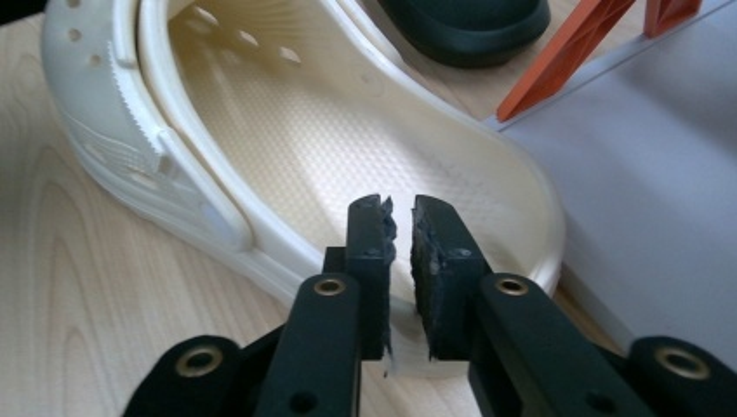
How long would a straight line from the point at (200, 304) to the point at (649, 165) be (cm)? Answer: 20.9
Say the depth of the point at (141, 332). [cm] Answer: 15.6
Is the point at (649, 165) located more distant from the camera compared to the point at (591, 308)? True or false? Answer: true
